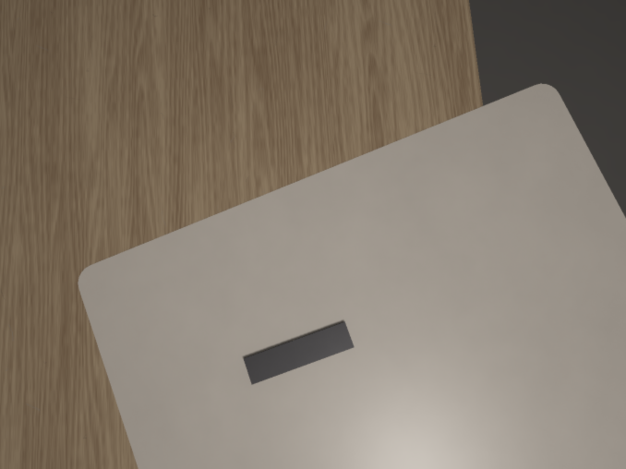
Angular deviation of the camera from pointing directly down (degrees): 8
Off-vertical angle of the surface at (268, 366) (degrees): 90
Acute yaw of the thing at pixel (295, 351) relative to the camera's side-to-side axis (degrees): 20
